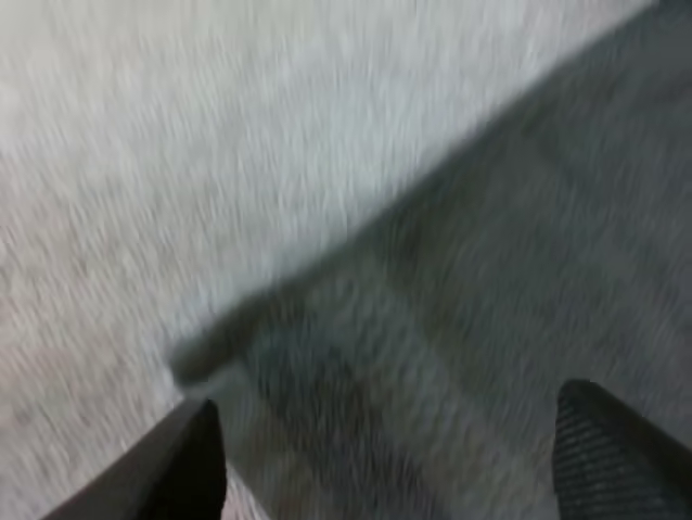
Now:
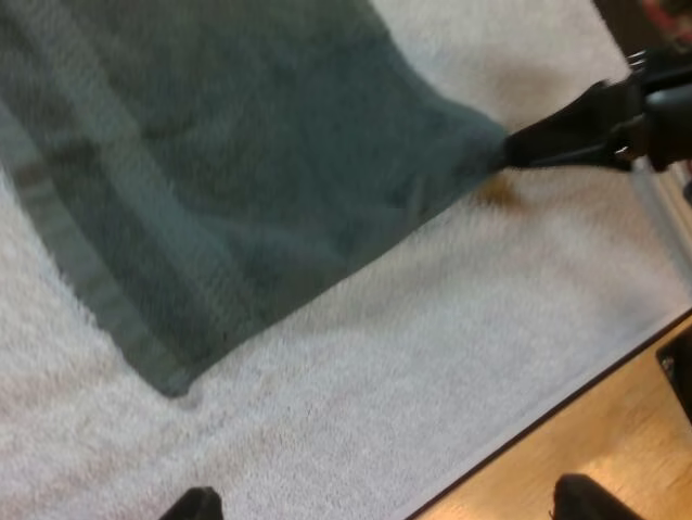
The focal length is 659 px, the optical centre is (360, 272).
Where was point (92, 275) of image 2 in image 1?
out of view
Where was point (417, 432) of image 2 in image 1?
out of view
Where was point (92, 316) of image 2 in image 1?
out of view
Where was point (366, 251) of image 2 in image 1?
out of view
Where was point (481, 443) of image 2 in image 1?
out of view
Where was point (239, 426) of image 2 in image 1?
out of view
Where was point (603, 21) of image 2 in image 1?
out of view
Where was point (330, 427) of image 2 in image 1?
out of view
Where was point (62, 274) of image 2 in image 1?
out of view
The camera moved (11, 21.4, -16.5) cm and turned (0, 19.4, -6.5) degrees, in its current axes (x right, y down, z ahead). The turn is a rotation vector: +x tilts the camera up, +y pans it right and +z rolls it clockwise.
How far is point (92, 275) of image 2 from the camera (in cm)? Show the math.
Match in image 1: out of view, so can't triangulate
Estimated depth ≈ 33.1 cm
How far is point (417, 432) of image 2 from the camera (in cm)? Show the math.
Match in image 1: out of view, so can't triangulate
Estimated depth ≈ 39.8 cm
